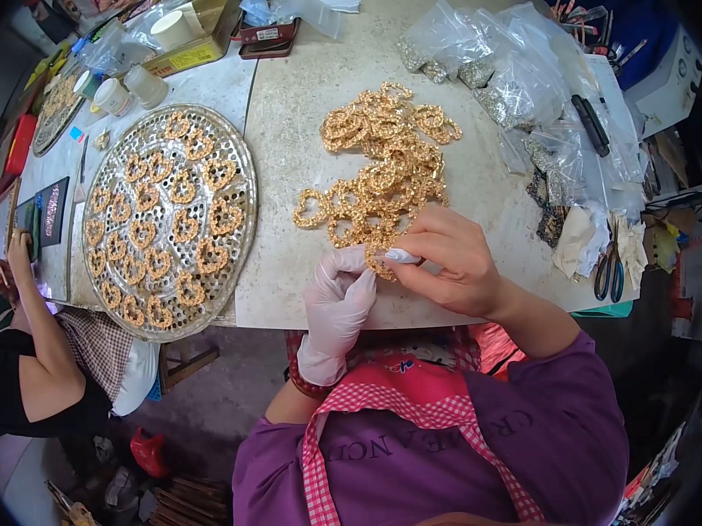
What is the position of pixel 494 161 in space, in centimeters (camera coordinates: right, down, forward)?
(20.9, -14.8, 33.3)

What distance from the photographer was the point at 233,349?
1.06m

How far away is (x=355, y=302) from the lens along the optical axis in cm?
24.3

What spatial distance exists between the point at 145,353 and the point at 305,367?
51.7 centimetres

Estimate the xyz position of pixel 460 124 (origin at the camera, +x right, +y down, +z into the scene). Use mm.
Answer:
(159, -201, 333)

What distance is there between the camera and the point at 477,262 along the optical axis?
0.615ft

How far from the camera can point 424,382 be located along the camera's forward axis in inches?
11.00

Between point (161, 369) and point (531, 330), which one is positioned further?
point (161, 369)

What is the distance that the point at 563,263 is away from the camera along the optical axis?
319 millimetres

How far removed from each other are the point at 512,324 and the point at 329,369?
205 mm

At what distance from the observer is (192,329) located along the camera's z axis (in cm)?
31.5

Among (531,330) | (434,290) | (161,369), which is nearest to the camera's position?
(434,290)

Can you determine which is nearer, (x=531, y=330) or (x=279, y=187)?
(x=531, y=330)

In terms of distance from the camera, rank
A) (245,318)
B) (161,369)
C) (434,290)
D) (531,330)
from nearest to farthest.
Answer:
(434,290) < (531,330) < (245,318) < (161,369)

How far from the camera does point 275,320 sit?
1.037ft

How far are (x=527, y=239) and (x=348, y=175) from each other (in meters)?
0.27

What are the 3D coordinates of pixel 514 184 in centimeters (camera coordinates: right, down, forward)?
(23.9, -11.5, 33.3)

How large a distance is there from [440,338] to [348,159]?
340mm

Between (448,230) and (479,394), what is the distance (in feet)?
0.60

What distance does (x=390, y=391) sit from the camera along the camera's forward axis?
0.829 ft

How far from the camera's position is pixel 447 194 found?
32.9cm

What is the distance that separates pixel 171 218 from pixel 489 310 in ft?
1.33

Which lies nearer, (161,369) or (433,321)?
(433,321)
